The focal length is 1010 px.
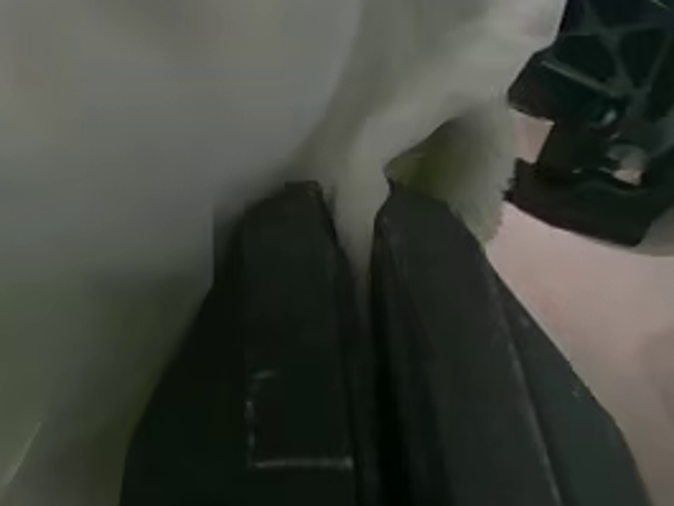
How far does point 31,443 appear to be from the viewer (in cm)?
7.5

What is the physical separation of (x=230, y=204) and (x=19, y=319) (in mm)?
19

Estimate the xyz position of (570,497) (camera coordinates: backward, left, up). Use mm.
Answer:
(-62, -14, -14)

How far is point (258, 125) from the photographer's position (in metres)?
0.08

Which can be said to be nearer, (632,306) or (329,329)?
(329,329)

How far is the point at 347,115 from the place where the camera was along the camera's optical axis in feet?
0.28

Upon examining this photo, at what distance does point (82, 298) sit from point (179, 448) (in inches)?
0.64

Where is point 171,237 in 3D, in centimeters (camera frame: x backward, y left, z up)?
(-7.6, 1.3, 0.1)

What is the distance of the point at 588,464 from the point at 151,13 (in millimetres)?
42

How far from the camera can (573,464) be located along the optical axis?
6.4cm

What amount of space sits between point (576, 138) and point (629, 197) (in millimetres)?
18

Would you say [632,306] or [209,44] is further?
[632,306]

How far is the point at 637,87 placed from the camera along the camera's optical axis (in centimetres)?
15.2

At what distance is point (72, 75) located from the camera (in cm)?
6.9

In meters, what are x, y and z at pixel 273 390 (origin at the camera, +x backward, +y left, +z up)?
(-0.065, 0.004, -0.009)

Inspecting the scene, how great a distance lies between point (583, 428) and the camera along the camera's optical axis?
6.7cm

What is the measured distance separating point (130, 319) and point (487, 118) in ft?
0.12

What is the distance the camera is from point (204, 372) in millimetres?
66

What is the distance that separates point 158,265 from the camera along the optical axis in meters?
0.08

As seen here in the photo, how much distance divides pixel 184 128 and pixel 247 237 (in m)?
0.01
